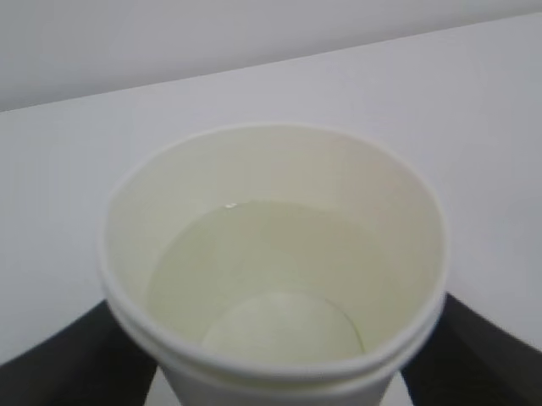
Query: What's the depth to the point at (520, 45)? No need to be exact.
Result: 37 cm
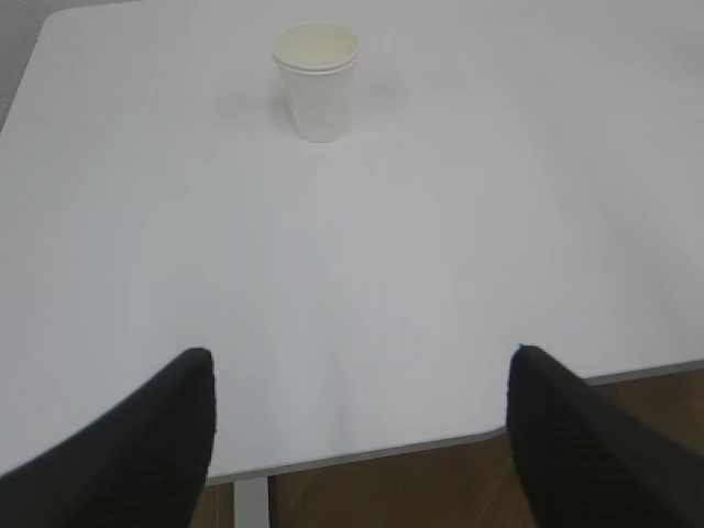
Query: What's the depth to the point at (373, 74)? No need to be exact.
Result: 58 cm
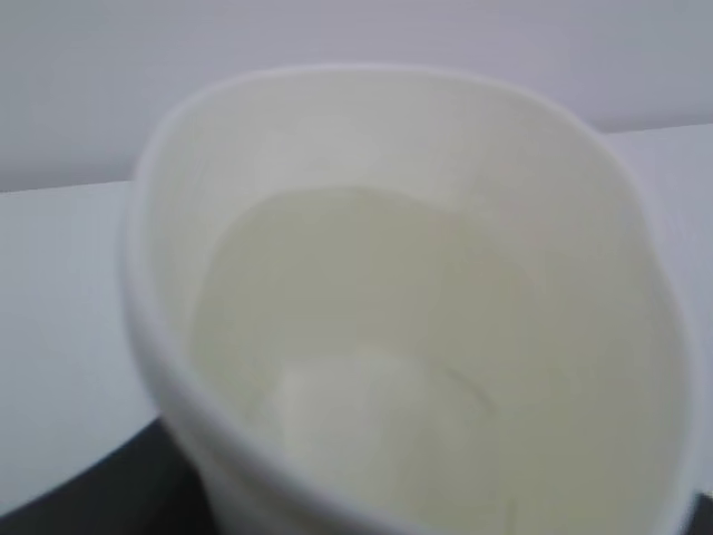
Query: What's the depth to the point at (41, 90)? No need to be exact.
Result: 31 cm
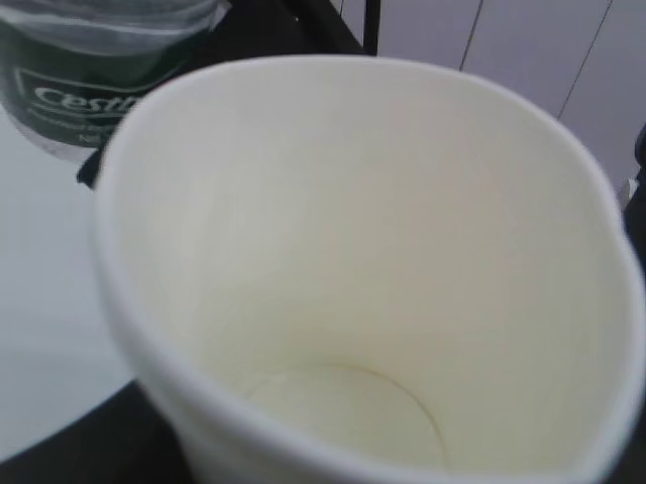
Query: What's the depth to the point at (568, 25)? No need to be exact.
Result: 108 cm
